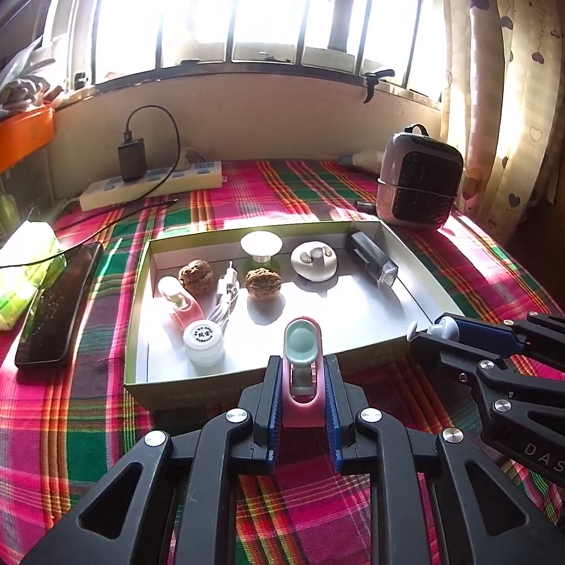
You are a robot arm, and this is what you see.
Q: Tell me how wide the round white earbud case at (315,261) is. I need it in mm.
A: 44 millimeters
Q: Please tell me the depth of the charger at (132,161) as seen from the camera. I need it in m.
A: 0.323 meters
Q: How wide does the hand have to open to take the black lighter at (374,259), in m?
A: 0.027 meters
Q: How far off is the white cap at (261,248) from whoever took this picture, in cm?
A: 22.2 centimeters
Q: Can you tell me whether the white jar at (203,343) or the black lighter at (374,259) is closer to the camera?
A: the white jar
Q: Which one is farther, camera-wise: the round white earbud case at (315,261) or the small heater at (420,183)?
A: the small heater
